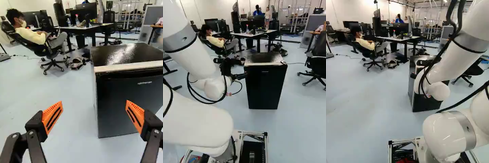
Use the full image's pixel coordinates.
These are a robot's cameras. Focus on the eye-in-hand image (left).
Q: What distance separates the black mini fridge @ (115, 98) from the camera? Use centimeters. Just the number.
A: 41.2
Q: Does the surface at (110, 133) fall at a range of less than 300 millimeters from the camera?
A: no
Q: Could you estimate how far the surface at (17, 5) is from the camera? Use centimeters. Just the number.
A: 502.3
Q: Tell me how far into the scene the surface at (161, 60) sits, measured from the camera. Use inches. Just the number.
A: 14.3
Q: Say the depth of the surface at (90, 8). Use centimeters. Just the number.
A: 202.2
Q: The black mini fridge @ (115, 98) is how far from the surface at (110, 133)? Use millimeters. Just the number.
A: 514
